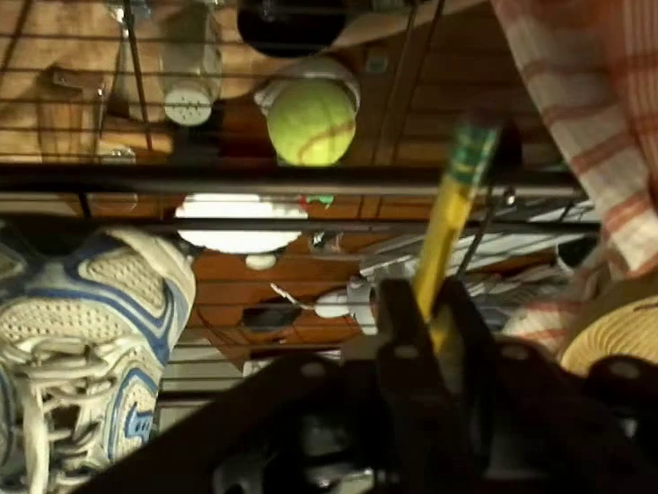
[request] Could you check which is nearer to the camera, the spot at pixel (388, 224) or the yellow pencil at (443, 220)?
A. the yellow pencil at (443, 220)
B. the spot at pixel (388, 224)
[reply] A.
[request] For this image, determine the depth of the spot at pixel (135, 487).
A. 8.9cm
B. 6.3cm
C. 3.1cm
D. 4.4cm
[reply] A.
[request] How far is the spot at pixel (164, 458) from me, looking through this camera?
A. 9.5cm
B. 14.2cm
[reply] A.
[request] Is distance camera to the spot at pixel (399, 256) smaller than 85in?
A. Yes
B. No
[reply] A.
